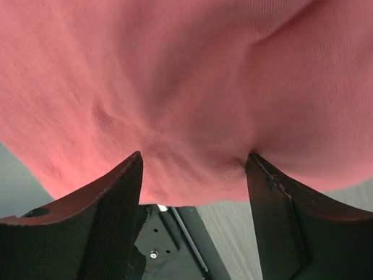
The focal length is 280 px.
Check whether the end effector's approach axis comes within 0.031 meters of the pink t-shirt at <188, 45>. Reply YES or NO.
NO.
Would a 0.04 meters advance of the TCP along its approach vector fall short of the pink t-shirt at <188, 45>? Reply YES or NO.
NO.
